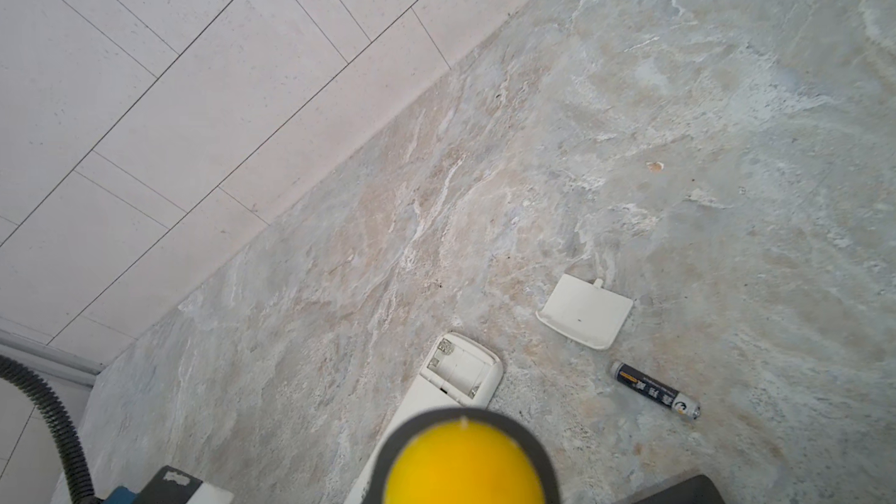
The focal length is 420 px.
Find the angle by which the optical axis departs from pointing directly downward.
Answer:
About 49°
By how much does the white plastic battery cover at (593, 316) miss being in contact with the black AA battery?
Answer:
About 0.4 in
